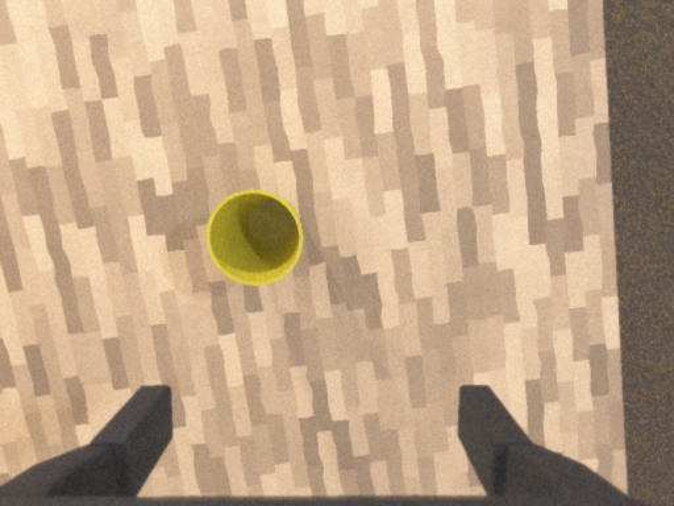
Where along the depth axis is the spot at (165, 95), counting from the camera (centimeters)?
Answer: ~48.5 centimeters
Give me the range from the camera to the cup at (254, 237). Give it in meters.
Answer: ~0.503 meters
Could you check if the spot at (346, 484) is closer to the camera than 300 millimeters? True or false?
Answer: false
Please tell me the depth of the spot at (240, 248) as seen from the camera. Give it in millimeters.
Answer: ~461 millimeters
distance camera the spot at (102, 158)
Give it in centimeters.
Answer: ~49.6 centimeters
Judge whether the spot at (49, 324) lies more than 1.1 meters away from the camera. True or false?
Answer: false
